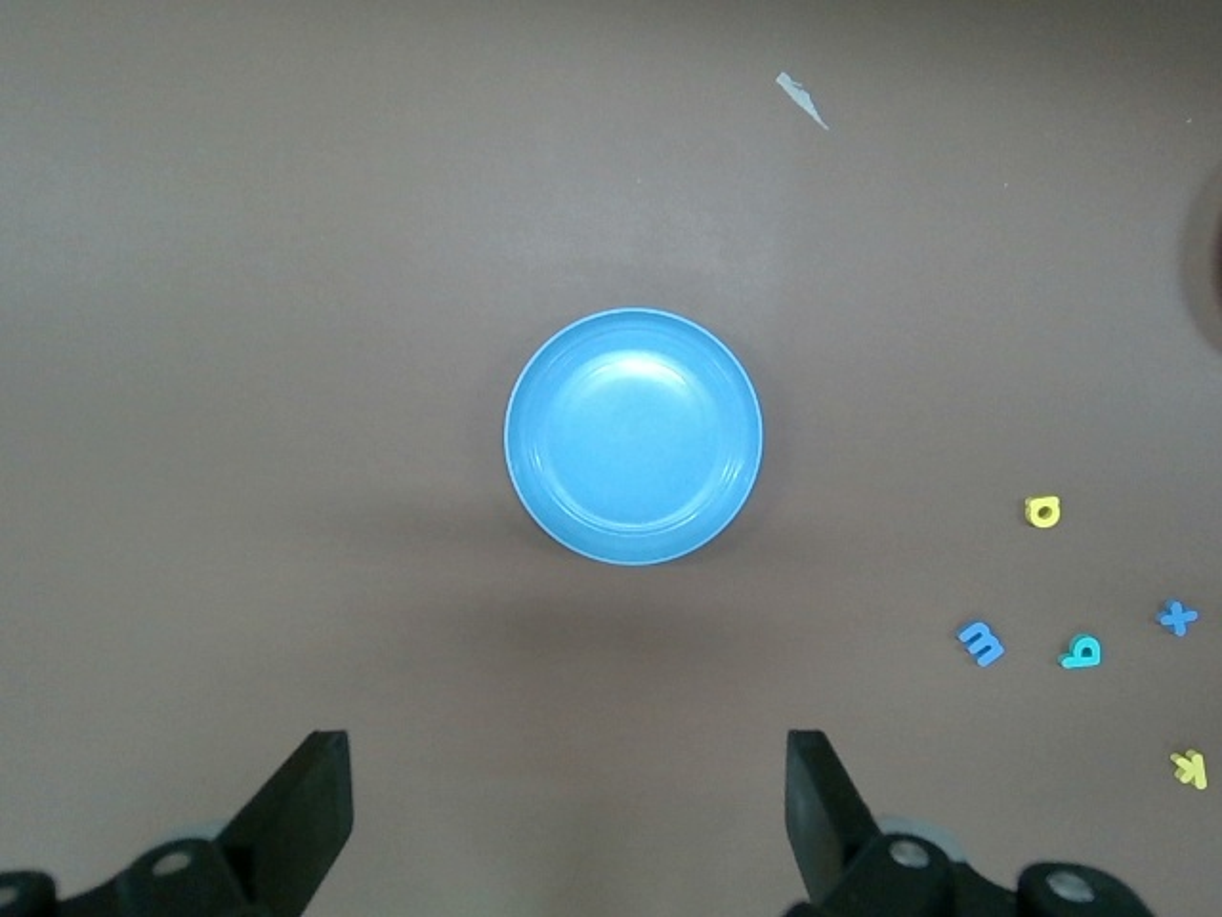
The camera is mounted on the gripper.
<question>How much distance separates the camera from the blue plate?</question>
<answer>22.8 inches.</answer>
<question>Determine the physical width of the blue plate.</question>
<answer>7.7 inches.</answer>
